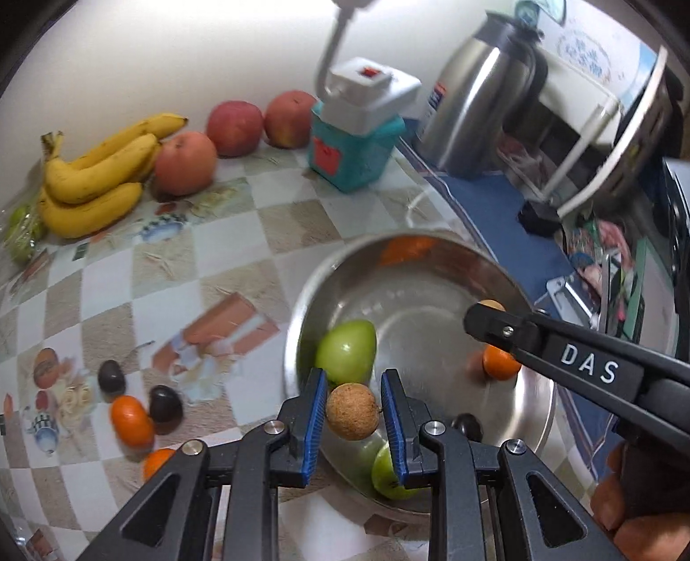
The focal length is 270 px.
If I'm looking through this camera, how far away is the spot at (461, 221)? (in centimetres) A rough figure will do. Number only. 31
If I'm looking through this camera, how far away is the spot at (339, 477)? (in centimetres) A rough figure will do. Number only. 13
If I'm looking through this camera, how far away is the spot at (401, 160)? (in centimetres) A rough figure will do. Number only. 36
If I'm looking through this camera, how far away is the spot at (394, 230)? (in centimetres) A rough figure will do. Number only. 23
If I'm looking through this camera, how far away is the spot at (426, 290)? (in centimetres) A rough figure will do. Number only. 24
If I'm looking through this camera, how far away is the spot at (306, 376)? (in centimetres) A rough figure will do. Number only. 16
